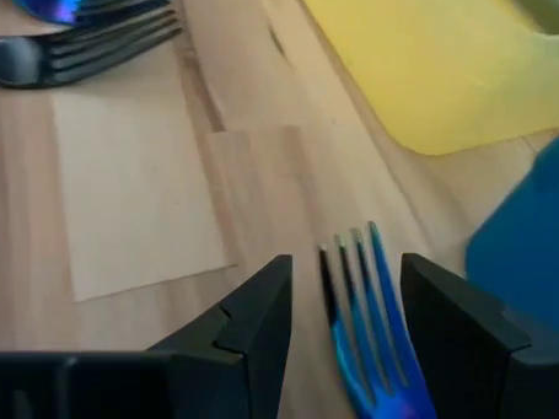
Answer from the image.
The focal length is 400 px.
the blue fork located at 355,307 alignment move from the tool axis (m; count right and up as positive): (0.002, -0.019)
